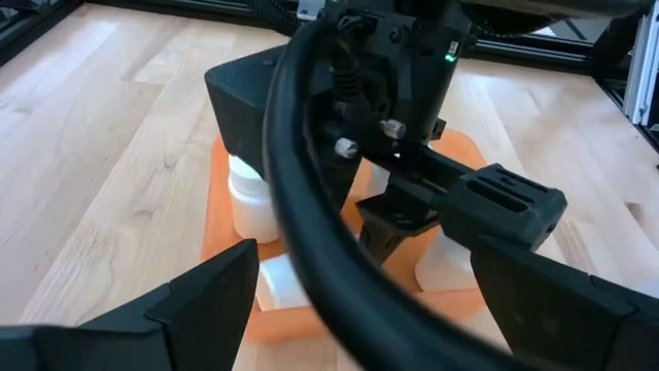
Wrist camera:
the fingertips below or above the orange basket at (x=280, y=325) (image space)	above
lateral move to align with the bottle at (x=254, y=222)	left: 2.5 inches
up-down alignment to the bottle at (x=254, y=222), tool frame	down: 1.7 inches
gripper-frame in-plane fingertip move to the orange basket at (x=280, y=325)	left: 1.6 inches, then down: 3.4 inches
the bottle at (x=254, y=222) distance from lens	8.9 inches
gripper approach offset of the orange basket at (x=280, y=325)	2.3 inches
